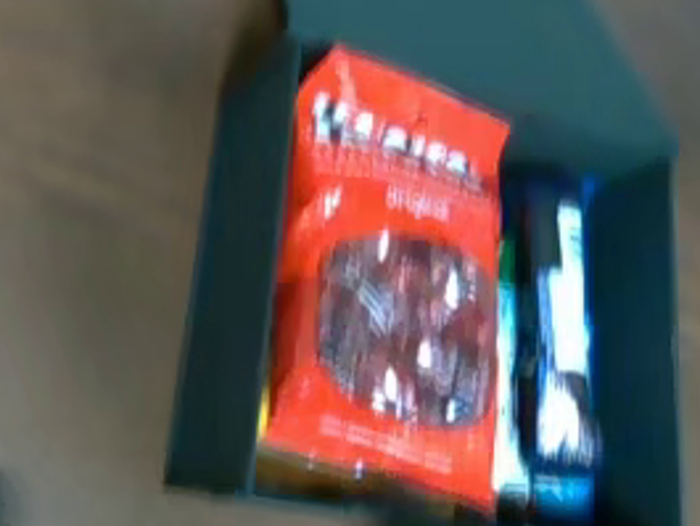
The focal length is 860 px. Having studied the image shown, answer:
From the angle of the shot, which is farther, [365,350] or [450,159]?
[450,159]

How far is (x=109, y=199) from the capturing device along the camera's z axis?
372 mm

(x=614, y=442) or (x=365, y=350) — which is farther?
(x=614, y=442)

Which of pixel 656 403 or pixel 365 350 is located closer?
pixel 365 350

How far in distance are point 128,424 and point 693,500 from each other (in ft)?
1.013

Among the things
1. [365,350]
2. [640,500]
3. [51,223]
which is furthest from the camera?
[640,500]

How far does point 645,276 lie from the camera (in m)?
0.426

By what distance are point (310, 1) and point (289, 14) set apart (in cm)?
1.8

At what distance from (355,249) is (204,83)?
13.1 centimetres

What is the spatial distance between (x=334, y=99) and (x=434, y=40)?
0.069 m

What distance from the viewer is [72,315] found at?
353mm

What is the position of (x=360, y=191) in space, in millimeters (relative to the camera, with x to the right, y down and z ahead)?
(3, -28, 339)

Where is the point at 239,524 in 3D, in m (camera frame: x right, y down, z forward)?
(-0.048, 0.112, 0.372)

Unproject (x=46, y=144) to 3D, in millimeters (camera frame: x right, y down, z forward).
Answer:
(-134, -52, 362)

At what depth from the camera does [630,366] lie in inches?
16.68

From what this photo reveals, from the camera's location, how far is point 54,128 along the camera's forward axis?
36.5 centimetres

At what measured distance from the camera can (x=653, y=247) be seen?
425 mm

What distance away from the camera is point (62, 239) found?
35.8 centimetres

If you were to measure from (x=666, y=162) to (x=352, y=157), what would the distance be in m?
0.169

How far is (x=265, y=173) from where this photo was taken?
34.3 centimetres

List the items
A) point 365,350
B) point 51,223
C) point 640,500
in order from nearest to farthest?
1. point 365,350
2. point 51,223
3. point 640,500

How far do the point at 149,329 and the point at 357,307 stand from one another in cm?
9.9

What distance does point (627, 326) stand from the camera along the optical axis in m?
0.430
